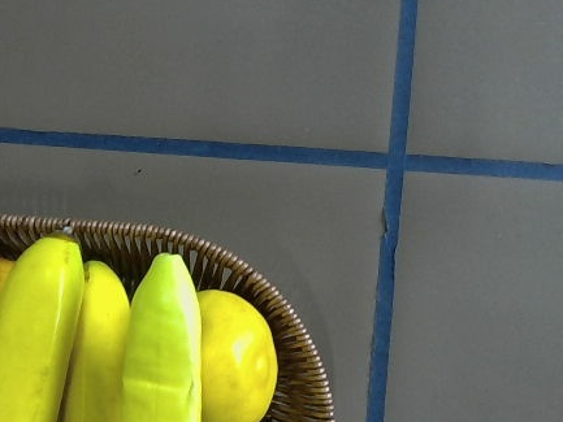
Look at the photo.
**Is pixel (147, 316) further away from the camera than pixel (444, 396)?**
No.

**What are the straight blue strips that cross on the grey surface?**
They look like strips of blue tape.

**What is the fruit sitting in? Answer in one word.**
Basket

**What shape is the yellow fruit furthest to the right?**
It is round.

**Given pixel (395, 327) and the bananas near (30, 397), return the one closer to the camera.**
The bananas near (30, 397).

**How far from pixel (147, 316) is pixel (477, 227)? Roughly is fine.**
About 8 in.

